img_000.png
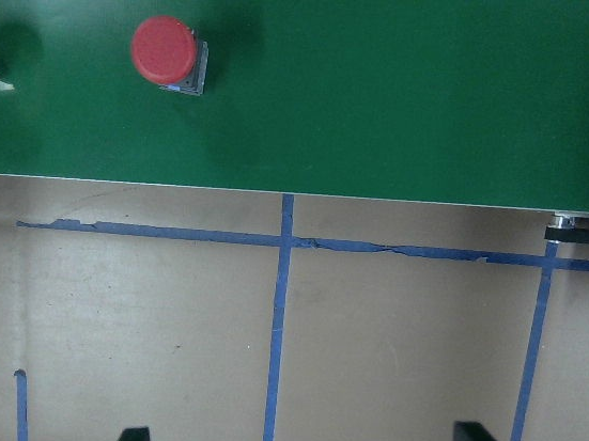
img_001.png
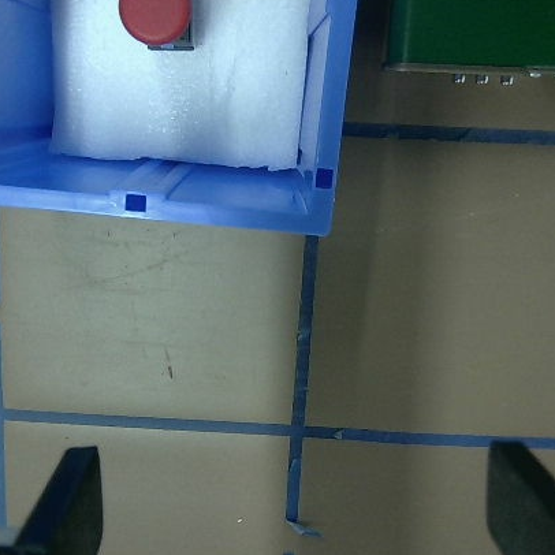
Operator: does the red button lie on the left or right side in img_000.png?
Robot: left
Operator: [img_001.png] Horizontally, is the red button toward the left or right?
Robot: left
